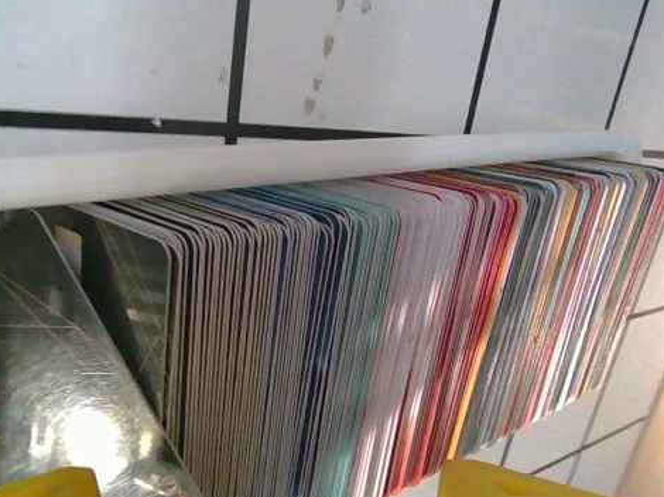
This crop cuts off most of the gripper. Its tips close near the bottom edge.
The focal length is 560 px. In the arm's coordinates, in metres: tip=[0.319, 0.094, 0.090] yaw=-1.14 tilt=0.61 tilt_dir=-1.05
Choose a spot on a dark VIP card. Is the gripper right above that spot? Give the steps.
Dark VIP card: at (2, 357)
Where the gripper would land: (208, 433)
Offset right in the picture ≈ -0.029 m
Offset up in the picture ≈ 0.013 m
Picture right, in the arm's axes = (cos(yaw), sin(yaw)) = (cos(-1.14), sin(-1.14)) = (0.418, -0.909)
Picture up, in the arm's axes = (-sin(yaw), cos(yaw)) = (0.909, 0.418)
Move = offset right · picture right + offset up · picture up = -0.029 · (0.418, -0.909) + 0.013 · (0.909, 0.418) = (0.000, 0.032) m
New position = tip + move = (0.319, 0.094) + (0.000, 0.032) = (0.319, 0.126) m
Distance to move = √(0.000² + 0.032²) = 0.032 m
Lined up (within 0.02 m)? 0.032 ≥ 0.02, so no
